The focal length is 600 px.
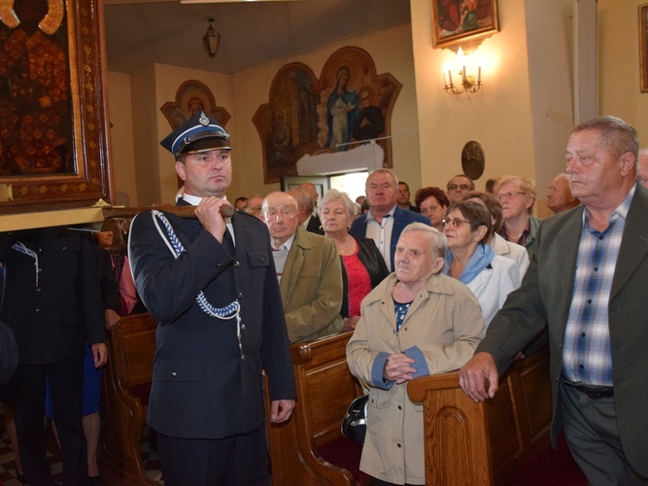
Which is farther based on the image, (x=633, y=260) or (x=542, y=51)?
(x=542, y=51)

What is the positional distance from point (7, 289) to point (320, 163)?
942 cm

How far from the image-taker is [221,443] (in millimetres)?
2156

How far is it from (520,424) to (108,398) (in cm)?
296

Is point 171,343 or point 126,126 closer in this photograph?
point 171,343

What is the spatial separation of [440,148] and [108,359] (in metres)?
5.53

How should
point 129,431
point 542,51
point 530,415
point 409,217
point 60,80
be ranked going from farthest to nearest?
point 542,51, point 409,217, point 129,431, point 530,415, point 60,80

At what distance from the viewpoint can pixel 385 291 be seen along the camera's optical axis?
2.87 m

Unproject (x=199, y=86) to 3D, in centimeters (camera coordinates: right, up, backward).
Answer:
(-286, 361, -1364)

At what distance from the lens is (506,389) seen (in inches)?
99.5

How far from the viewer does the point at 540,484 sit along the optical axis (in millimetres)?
2418

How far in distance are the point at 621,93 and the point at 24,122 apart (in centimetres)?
823

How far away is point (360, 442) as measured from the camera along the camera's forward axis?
9.40ft

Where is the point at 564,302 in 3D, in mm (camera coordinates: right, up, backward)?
(890, -221, -2219)

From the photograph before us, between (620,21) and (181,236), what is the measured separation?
802 centimetres

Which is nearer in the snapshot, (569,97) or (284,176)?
(569,97)

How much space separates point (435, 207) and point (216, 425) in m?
4.02

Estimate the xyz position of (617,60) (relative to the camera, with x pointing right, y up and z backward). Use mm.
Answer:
(4005, 2487, -8216)

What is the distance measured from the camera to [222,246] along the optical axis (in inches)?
79.8

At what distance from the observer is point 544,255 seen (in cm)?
239

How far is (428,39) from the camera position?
8.17m

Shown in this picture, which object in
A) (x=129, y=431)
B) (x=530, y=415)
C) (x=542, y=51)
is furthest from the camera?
(x=542, y=51)

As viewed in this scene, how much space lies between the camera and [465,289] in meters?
2.80
